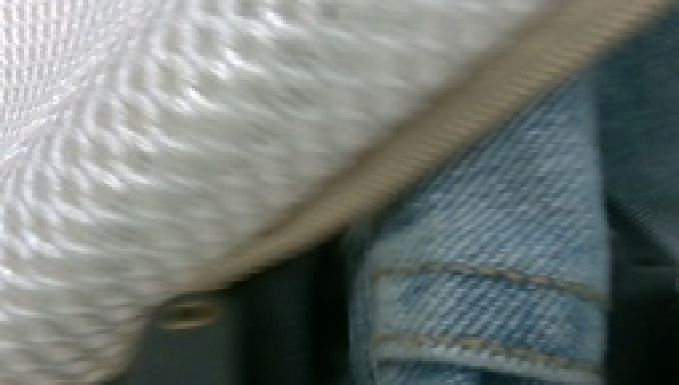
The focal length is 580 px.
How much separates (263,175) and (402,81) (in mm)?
20

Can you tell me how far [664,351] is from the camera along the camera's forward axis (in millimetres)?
69

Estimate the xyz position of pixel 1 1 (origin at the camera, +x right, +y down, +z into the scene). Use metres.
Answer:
(-0.081, -0.046, 0.144)

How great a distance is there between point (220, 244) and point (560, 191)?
0.043 metres

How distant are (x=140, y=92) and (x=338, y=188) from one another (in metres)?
0.027

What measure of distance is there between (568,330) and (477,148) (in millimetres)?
24

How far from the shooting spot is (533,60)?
64 mm

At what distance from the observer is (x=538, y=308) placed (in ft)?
0.220

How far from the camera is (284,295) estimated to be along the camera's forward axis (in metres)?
0.076

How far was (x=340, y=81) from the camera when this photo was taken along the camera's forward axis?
6.8 cm

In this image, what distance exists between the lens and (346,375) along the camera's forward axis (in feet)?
0.265

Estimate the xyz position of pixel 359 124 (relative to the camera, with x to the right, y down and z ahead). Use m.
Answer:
(0.002, -0.008, 0.066)

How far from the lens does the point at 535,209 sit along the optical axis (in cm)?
7.0

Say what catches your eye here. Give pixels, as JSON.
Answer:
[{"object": "mesh", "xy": [148, 57]}]

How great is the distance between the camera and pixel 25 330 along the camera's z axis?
81 millimetres
